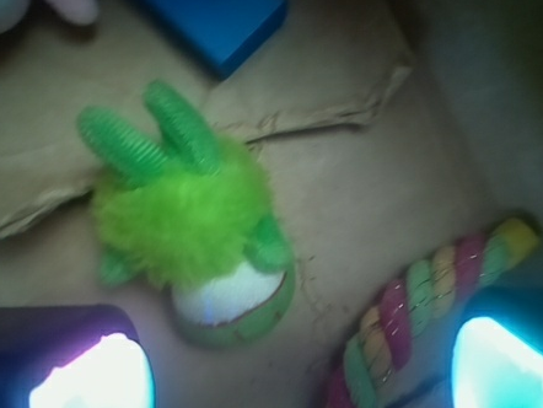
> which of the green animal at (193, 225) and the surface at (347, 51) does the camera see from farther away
surface at (347, 51)
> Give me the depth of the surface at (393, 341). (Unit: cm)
12.8
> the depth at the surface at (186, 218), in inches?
3.9
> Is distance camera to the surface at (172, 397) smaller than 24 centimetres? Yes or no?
Yes.
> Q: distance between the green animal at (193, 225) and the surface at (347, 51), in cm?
8.4
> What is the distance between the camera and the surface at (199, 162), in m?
0.099
